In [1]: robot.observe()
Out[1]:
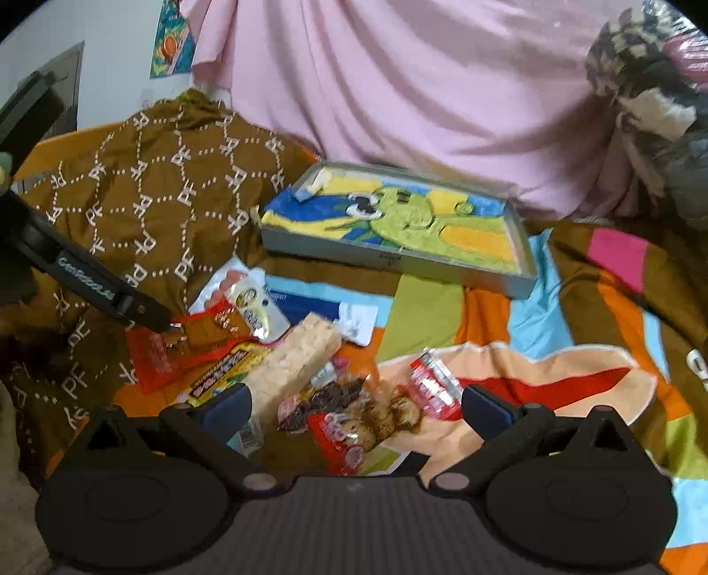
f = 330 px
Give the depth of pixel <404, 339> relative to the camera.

33.5 cm

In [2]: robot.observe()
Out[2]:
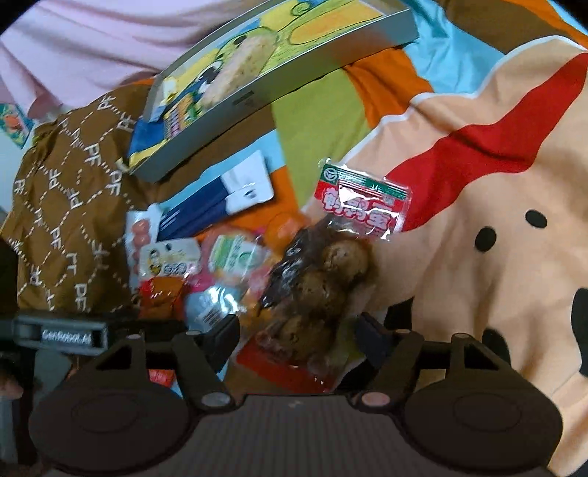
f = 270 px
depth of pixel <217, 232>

22.0 cm

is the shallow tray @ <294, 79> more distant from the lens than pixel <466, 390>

yes

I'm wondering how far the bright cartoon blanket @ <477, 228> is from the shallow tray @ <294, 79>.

19.7 cm

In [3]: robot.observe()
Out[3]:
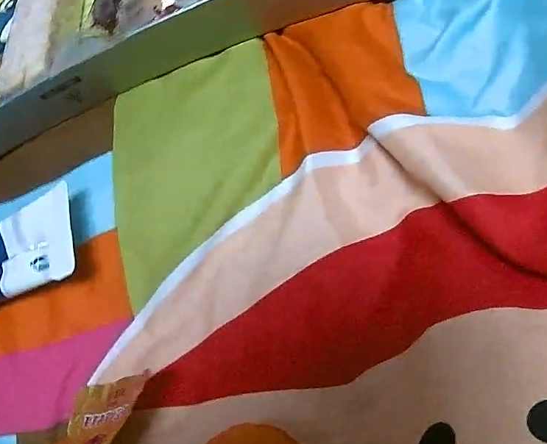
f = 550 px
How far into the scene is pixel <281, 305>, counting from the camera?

20.3 cm

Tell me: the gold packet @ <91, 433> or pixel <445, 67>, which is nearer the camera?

the gold packet @ <91, 433>

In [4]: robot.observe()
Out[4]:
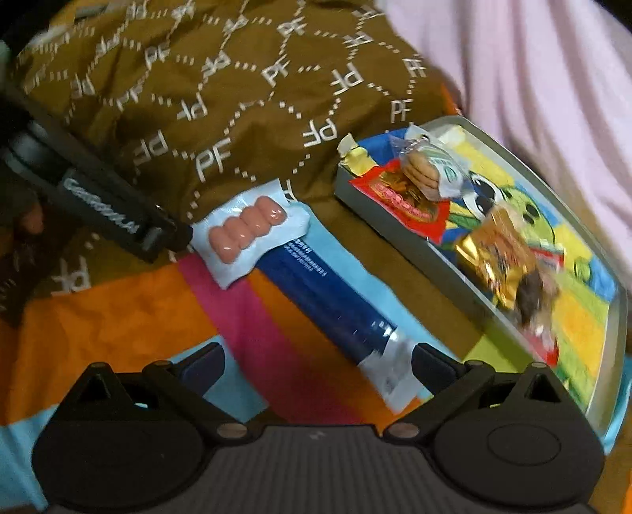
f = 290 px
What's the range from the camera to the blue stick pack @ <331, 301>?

19.6 cm

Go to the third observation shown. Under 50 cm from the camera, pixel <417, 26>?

yes

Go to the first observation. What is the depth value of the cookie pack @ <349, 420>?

25.1 cm

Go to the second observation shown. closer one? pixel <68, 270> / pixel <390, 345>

pixel <390, 345>

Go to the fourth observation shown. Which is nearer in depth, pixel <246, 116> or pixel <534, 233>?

pixel <246, 116>

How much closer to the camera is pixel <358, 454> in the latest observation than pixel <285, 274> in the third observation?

15.8 cm

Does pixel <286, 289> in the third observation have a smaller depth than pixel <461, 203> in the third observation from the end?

no

